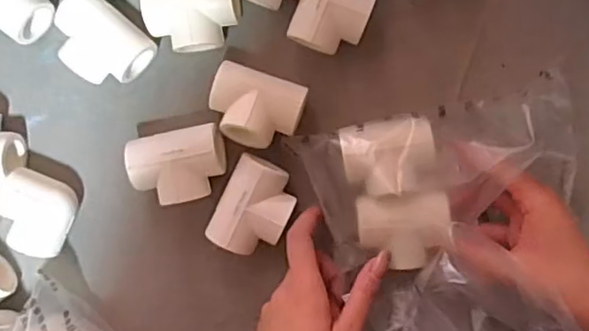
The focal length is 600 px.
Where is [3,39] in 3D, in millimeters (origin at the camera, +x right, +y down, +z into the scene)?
(-207, -91, 435)

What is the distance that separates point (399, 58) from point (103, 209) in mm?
246

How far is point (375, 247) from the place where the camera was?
40.9 cm

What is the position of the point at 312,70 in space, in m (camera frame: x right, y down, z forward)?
(0.014, -0.071, 0.438)

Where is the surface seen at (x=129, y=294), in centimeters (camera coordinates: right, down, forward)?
(-12.0, 9.4, 45.6)

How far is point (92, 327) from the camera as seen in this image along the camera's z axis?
1.447 ft

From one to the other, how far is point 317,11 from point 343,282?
0.619ft

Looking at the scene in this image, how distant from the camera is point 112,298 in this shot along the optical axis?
45.5 cm

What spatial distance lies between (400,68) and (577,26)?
0.13 metres

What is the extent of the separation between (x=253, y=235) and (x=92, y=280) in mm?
134

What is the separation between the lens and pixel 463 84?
0.43 meters

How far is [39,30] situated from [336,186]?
0.812 ft

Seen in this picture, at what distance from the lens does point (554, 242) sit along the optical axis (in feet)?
1.14

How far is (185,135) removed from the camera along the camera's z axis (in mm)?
413

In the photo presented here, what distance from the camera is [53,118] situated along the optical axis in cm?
44.8

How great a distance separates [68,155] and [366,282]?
0.779 feet

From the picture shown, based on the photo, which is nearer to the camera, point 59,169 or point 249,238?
point 249,238

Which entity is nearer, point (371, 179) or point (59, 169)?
point (371, 179)

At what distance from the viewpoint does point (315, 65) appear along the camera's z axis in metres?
0.44

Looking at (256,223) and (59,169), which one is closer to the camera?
(256,223)

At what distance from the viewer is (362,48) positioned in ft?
1.41
